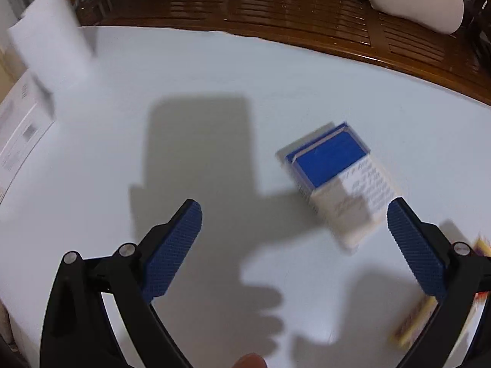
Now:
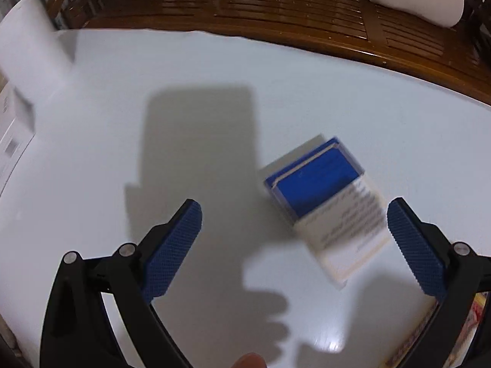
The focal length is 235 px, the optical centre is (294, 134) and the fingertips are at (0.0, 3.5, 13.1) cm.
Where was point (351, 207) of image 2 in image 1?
[360, 180]
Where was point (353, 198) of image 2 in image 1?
[361, 172]
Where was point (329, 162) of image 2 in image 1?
[340, 142]
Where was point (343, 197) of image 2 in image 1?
[353, 171]
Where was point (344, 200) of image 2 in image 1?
[354, 174]
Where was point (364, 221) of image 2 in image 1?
[372, 193]
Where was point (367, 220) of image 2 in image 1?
[374, 192]
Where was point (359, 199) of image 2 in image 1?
[367, 173]
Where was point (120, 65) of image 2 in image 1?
[141, 60]
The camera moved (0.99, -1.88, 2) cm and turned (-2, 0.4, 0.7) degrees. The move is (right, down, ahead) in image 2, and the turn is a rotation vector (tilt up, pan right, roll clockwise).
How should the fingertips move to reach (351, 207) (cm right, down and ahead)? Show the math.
In image 1: (360, 180)
Lens distortion: small
Without the rotation = (360, 180) rotated by (2, -0.4, -0.7) degrees = (358, 171)
Shift in y = 171 - 207 = -36 px
Pixels from centre = 171 - 134 = 37 px
Depth = (focal length × move down - pixels from centre × move ahead) / shift = (235 × (-1.88) - 37 × 2) / (-36) = (-441.8 - 74) / (-36) = -515.8 / (-36) = 14.3 cm
Right of the camera ≈ 3.7 cm
Down from the camera ≈ 4.7 cm
Offset = (right, down, depth) - fingertips = (3.7, 4.7, 14.3) - (0.0, 3.5, 13.1) = (3.7, 1.2, 1.2) cm
Between the fingers? maybe
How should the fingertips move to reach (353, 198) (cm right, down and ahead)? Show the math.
In image 1: (361, 172)
Lens distortion: small
Without the rotation = (361, 172) rotated by (2, -0.4, -0.7) degrees = (359, 163)
Shift in y = 163 - 198 = -35 px
Pixels from centre = 163 - 134 = 29 px
Depth = (focal length × move down - pixels from centre × move ahead) / shift = (235 × (-1.88) - 29 × 2) / (-35) = (-441.8 - 58) / (-35) = -499.8 / (-35) = 14.3 cm
Right of the camera ≈ 3.8 cm
Down from the camera ≈ 4.1 cm
Offset = (right, down, depth) - fingertips = (3.8, 4.1, 14.3) - (0.0, 3.5, 13.1) = (3.8, 0.6, 1.2) cm
Between the fingers? maybe
